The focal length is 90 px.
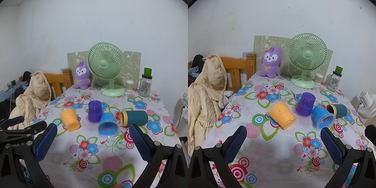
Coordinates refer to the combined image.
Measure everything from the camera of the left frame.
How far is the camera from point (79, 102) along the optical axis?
51.5 cm

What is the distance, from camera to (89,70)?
646 mm

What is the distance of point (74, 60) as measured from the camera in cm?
71.0

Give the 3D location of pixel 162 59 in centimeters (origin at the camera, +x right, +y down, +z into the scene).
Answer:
(51.3, -26.8, 48.5)

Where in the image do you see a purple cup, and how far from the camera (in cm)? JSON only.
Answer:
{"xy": [94, 111], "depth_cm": 33.2}

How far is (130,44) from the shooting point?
52.6 cm

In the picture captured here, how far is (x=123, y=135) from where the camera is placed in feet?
0.94

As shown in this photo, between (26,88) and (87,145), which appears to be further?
(26,88)

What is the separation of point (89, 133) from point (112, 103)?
0.23m

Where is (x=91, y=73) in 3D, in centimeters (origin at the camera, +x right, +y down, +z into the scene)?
(-2.4, -16.5, 72.2)

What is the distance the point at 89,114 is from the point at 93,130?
6.8 centimetres

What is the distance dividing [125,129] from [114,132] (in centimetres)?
5.2

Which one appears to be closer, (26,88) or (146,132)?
(146,132)

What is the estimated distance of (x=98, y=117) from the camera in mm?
341

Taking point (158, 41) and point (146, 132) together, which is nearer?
point (146, 132)

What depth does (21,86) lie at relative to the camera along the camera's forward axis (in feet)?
2.86

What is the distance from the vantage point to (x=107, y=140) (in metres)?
0.28

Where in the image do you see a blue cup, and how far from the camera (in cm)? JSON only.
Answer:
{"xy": [107, 124], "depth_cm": 33.4}

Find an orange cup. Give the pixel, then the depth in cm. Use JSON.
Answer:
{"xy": [70, 119], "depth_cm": 31.0}

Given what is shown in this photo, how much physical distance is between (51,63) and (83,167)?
34.49 inches
